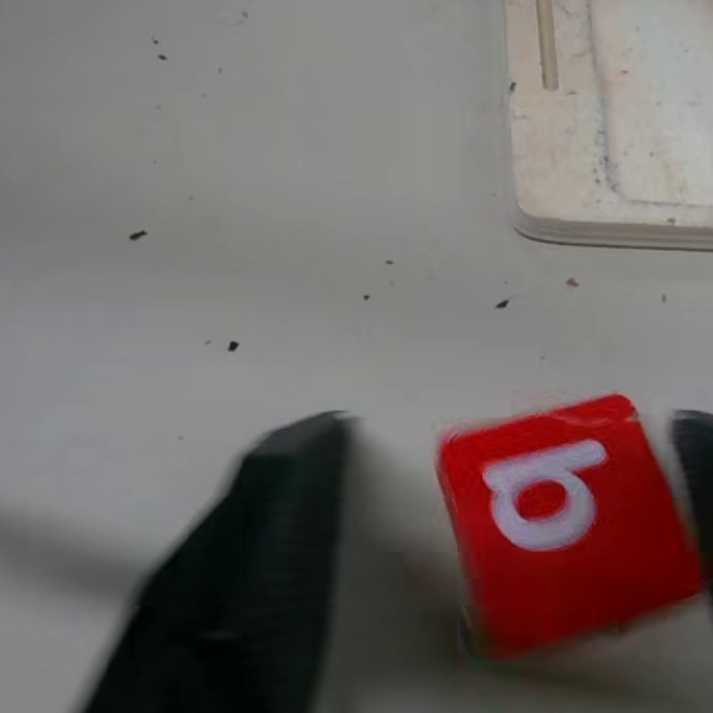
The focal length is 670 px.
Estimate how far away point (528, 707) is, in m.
0.09
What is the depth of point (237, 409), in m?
0.10
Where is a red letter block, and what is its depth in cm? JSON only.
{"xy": [567, 527], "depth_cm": 9.3}
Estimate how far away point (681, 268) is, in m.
0.12
